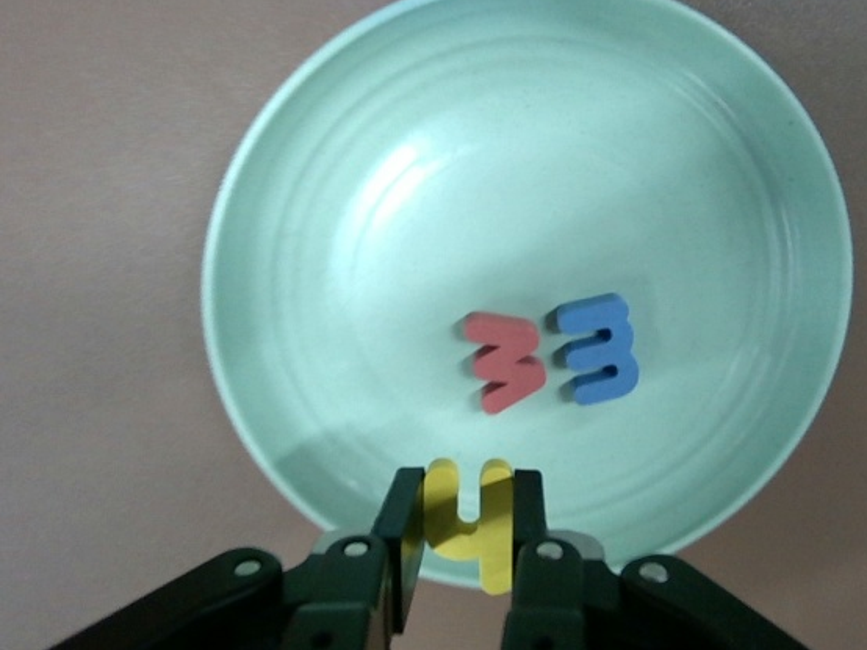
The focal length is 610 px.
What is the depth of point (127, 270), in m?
0.201
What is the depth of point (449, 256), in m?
0.202
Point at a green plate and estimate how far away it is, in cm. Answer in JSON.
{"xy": [517, 144], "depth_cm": 19.2}
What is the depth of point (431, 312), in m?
0.207
